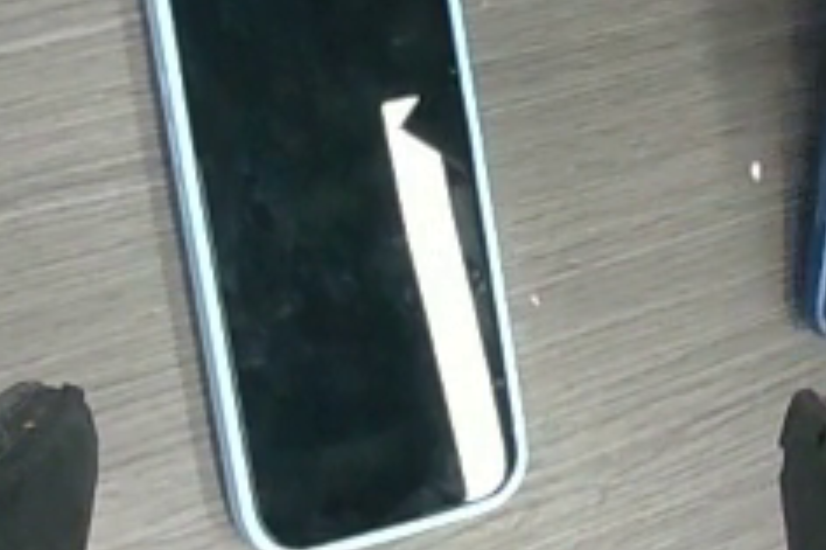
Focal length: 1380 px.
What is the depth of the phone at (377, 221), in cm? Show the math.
Actual size ≈ 7.7 cm
Edge pixels: (187, 251), (491, 204)
Size in pixels = √((491 - 187)² + (251 - 204)²) = 308 px
Depth = focal length × actual size / size in pixels = 1380 × 7.7 / 308 = 34.5 cm
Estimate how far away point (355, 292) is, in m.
0.328
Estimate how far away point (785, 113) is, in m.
0.398
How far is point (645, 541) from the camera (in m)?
0.377
